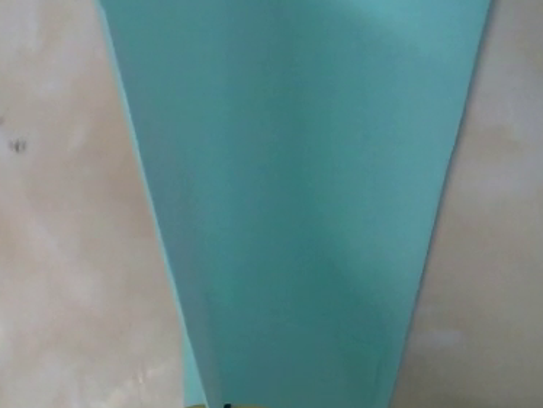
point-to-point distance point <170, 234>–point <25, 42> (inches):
2.7
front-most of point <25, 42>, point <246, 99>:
point <246, 99>
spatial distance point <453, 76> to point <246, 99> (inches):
1.6
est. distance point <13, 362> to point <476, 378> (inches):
3.6
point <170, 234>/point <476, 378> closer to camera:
point <476, 378>
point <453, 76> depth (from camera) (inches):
4.2
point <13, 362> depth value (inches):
4.7
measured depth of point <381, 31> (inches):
4.5
